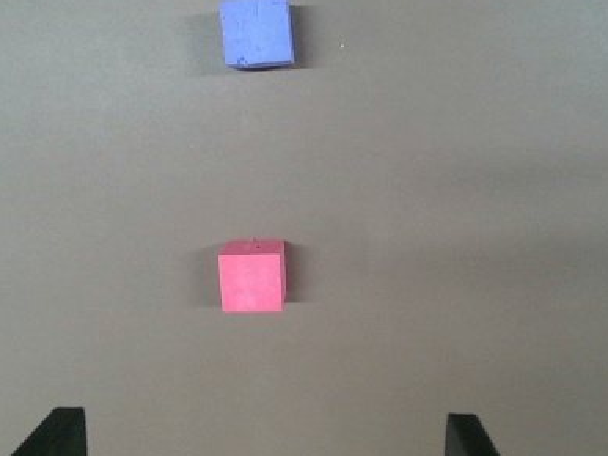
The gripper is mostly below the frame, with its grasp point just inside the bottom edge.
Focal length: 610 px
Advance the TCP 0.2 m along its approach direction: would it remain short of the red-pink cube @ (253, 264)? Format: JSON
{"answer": true}

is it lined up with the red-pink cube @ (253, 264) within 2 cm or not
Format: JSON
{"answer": false}

